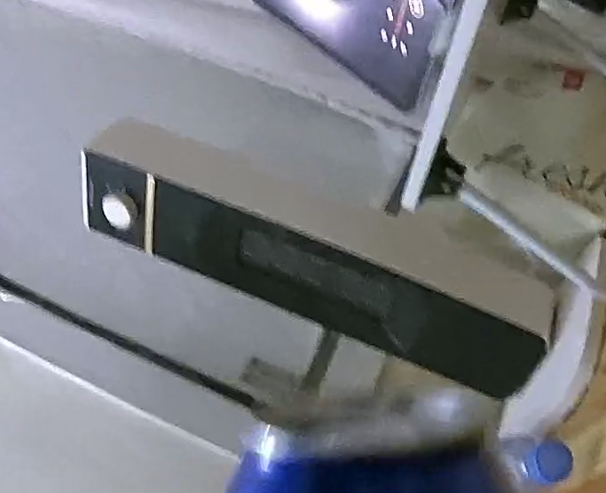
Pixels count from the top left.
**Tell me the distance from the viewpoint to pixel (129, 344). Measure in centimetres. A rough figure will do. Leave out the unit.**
81

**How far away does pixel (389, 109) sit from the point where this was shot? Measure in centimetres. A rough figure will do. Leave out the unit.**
92

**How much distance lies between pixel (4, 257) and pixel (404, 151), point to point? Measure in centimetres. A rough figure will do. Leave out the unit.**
59

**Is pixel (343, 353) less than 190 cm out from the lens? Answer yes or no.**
Yes

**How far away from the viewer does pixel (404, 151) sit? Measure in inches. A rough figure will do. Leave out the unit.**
37

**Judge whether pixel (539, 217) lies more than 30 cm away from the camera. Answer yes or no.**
Yes

